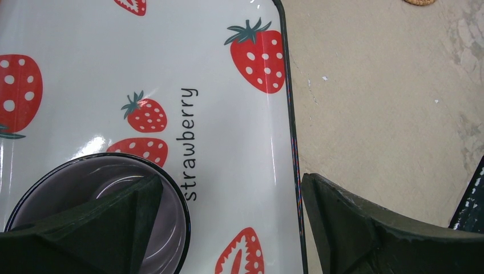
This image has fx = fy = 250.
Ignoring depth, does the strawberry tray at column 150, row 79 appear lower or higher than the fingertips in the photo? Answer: higher
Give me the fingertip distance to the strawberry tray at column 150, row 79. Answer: 0.143 meters
